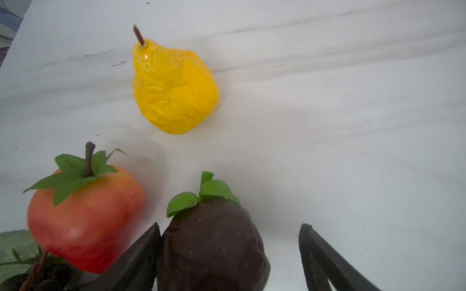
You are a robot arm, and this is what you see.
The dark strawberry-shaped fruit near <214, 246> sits 3 cm from the gripper's fingertips.
